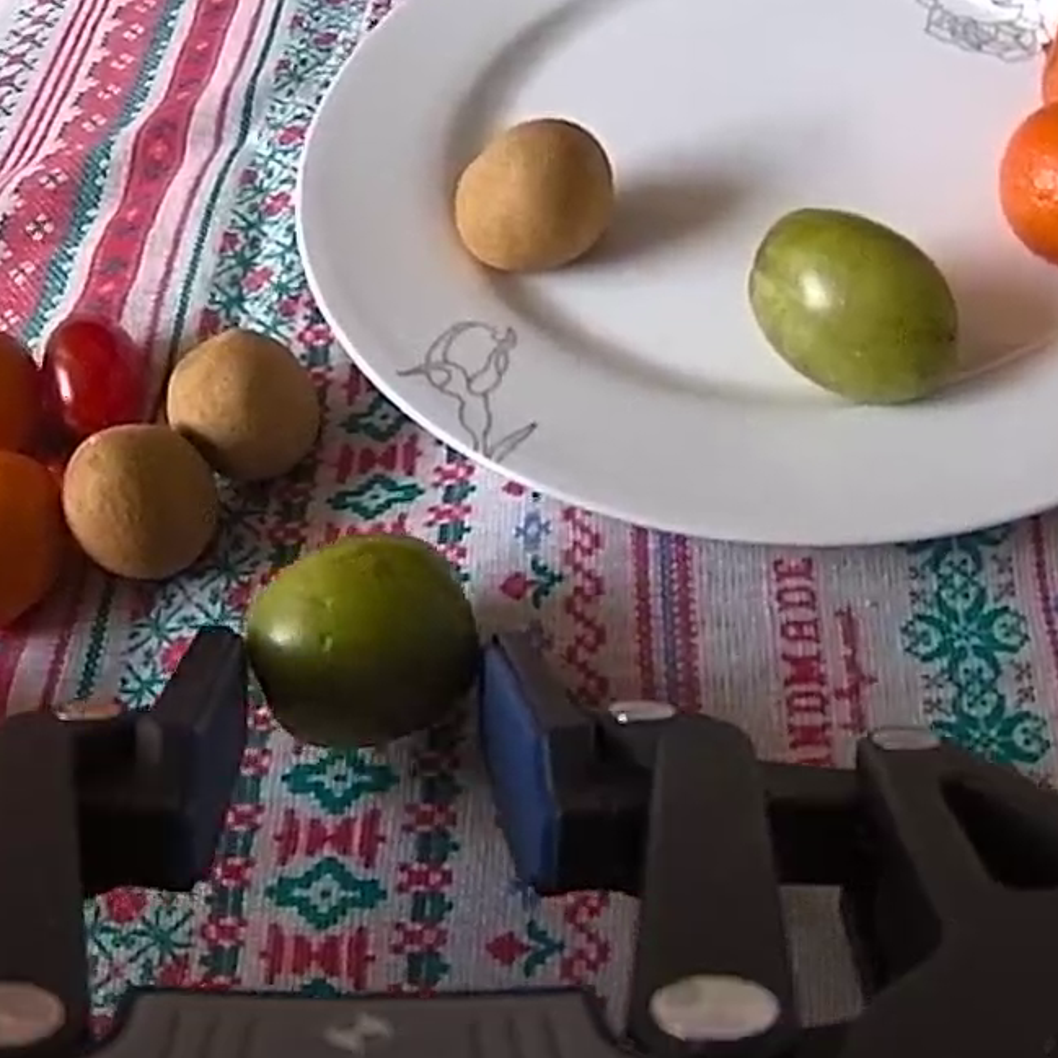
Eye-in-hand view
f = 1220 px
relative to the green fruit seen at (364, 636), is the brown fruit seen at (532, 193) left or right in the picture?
right
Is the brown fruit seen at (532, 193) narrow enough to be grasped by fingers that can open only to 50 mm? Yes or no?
yes
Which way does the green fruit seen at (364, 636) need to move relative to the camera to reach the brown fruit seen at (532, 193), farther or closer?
farther
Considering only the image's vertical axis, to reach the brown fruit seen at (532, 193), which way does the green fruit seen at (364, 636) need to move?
up
